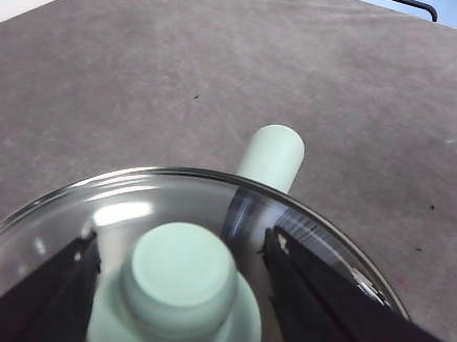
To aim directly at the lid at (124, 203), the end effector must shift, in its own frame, down.
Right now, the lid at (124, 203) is 77 millimetres from the gripper tips.
